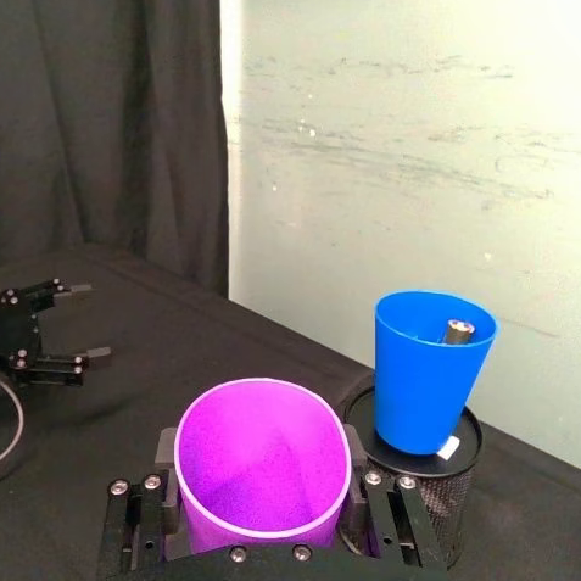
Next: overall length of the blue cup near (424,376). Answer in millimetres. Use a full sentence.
The longest side of the blue cup near (424,376) is approximately 93 millimetres.
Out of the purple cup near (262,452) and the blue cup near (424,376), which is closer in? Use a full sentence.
Depth-wise, of the purple cup near (262,452) and the blue cup near (424,376), the nearer is the purple cup.
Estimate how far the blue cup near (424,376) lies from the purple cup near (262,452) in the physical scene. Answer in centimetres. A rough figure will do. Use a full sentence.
The estimated distance from the blue cup near (424,376) to the purple cup near (262,452) is 12 centimetres.
